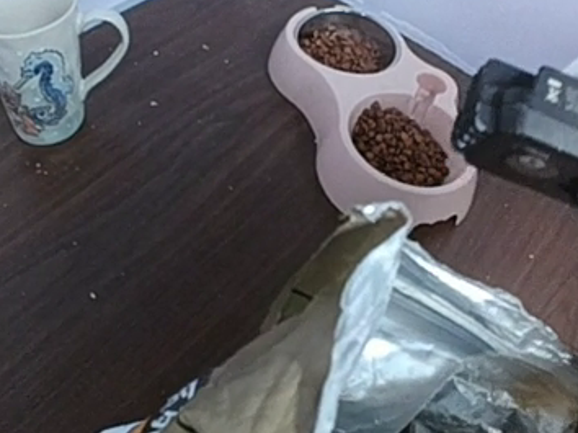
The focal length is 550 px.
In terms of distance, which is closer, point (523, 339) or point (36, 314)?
point (523, 339)

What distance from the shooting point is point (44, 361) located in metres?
0.379

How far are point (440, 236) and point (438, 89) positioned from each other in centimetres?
16.2

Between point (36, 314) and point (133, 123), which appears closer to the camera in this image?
point (36, 314)

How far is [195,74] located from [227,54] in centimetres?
5.3

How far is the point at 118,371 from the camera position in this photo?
38.4 centimetres

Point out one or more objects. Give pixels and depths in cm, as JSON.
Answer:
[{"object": "pink bowl", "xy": [302, 98], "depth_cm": 56.5}]

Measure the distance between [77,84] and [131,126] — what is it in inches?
2.90

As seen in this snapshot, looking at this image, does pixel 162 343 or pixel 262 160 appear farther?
pixel 262 160

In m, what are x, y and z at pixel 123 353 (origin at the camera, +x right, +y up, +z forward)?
(-0.125, -0.104, 0.394)

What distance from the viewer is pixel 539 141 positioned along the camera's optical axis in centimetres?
11.8

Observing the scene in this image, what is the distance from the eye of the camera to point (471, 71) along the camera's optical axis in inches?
28.51

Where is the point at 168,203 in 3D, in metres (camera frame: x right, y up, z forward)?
(-0.107, 0.012, 0.481)

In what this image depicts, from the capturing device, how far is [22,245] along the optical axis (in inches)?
17.08

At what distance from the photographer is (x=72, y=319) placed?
1.324 feet

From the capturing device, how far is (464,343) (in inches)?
6.08

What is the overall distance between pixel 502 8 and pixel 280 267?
0.460m

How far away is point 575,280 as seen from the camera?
0.496 m
